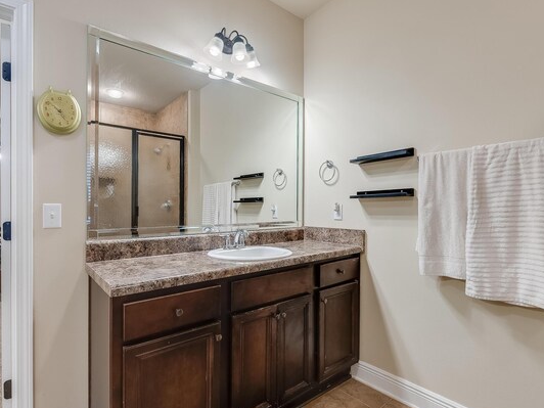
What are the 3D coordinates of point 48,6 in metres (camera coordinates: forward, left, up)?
(1.29, 1.05, 0.93)

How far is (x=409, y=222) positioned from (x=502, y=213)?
18.8 inches

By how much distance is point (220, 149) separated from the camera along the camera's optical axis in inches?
80.9

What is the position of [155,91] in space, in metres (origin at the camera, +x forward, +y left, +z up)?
(1.70, 0.71, 0.68)

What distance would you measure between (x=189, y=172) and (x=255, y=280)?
872mm

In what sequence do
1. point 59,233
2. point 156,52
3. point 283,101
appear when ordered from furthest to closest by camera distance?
point 283,101 → point 156,52 → point 59,233

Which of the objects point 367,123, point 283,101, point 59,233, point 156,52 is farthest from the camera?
point 283,101

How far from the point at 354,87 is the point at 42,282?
2.19m

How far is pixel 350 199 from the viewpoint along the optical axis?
209cm

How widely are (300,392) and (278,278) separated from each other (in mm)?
678

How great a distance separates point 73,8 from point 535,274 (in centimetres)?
246

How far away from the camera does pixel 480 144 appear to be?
1507 mm

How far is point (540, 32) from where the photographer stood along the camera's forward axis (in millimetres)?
1340

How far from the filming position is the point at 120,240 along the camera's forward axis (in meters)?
1.49

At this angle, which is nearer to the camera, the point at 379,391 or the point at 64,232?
the point at 64,232

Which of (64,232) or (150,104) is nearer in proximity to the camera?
(64,232)

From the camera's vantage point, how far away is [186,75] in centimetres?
181

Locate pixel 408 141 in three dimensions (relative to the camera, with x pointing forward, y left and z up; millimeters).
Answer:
(1789, -836, 385)

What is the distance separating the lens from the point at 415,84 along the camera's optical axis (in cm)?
177

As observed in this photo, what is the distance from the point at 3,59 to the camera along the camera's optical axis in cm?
128

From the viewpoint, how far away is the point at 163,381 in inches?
44.2

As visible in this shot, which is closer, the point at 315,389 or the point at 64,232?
the point at 64,232

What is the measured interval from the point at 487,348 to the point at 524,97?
124cm
